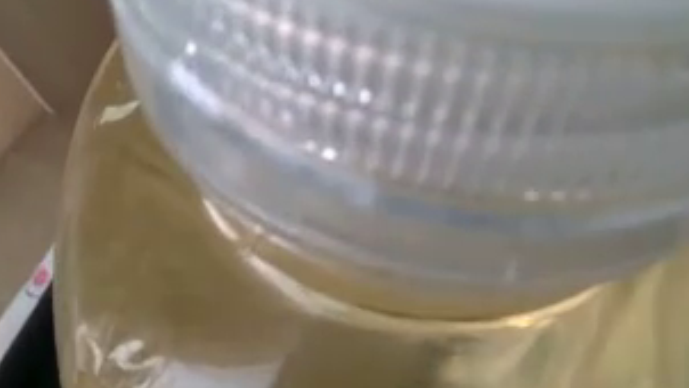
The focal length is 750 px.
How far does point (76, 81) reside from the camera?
0.83m

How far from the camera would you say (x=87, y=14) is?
83.1cm

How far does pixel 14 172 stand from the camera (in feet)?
2.60

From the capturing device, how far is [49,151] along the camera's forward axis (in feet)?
2.61

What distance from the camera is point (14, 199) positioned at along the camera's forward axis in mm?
758

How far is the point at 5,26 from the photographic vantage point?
0.76 meters
